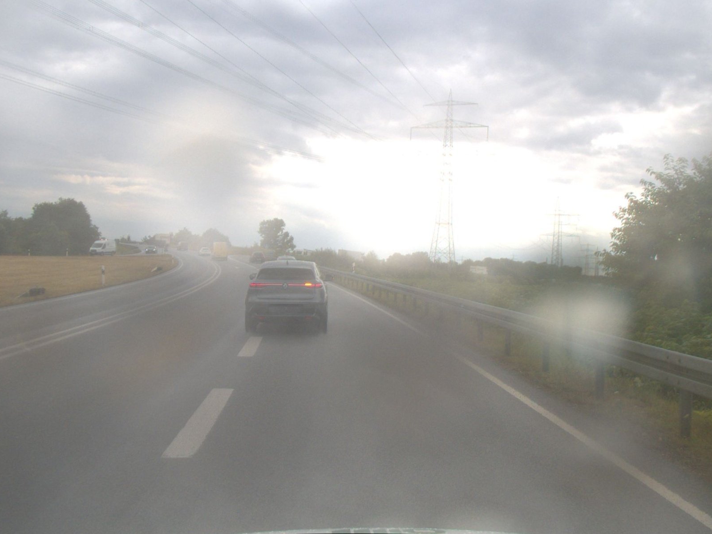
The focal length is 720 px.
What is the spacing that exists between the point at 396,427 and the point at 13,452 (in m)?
3.33

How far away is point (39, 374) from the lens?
10009 millimetres

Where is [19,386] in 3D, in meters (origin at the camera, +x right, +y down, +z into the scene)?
(-4.15, 1.41, 8.86)

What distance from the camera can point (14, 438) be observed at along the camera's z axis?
6.36 metres

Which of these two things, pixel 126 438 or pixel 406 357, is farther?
pixel 406 357

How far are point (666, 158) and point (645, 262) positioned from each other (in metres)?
2.33

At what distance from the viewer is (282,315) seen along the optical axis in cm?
1399

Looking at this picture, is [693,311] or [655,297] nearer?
[693,311]

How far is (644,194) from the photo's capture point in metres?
16.6

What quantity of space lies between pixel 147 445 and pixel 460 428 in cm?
285

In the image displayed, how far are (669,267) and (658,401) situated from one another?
26.4 ft

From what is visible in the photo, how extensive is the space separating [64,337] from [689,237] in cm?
1287

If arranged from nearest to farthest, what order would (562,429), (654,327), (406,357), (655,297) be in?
(562,429), (406,357), (654,327), (655,297)

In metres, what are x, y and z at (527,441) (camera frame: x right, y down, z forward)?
(1.52, 1.47, 6.35)

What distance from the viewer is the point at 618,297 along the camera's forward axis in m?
17.9

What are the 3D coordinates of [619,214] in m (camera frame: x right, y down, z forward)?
(6.42, -1.21, 17.54)

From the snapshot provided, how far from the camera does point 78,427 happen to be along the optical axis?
6.73m

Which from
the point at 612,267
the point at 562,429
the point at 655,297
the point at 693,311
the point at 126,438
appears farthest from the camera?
the point at 612,267

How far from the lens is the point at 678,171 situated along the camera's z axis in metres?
16.3

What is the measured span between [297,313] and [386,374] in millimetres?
4400

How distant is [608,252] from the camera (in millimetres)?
17597

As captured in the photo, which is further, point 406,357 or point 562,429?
point 406,357

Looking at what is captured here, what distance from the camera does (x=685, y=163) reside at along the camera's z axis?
16.0 metres
